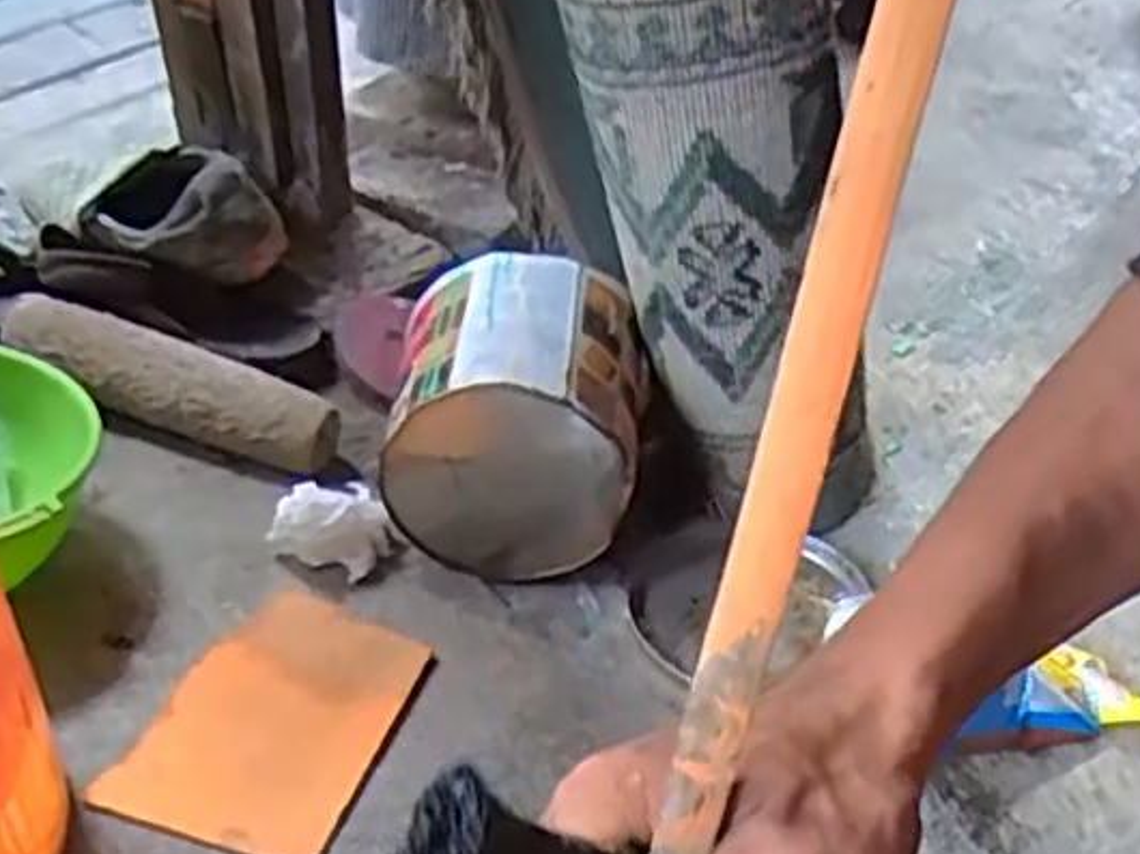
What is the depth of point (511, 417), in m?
0.723
